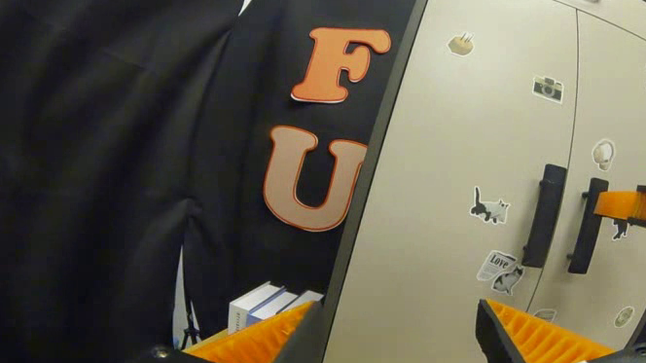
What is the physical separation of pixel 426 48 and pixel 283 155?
59.8cm

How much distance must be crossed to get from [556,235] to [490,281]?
0.12m

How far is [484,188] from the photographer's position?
347 millimetres

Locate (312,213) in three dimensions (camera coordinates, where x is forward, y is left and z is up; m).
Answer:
(0.871, 0.031, -0.102)

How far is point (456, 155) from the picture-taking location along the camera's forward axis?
1.169 feet

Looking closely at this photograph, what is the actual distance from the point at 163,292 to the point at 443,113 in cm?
101.2

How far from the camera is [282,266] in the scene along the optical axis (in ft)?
2.95

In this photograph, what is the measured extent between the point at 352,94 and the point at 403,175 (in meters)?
0.57

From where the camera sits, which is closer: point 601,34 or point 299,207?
point 601,34

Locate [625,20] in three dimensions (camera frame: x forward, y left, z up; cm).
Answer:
(29.0, -54.0, 33.8)

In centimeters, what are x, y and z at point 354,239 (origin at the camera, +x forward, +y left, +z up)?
(37.7, -3.7, -8.2)

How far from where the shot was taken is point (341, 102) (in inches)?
34.35

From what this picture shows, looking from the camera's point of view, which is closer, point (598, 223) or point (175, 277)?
point (598, 223)

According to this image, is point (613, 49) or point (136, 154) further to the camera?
point (136, 154)

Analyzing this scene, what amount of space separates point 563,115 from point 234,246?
943 millimetres

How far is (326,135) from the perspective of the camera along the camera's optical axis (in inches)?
34.45

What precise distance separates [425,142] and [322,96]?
0.59 m

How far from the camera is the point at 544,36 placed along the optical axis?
33.5 centimetres

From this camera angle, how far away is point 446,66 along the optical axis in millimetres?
365

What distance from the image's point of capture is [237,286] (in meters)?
0.95

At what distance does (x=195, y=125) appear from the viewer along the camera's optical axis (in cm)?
90.8
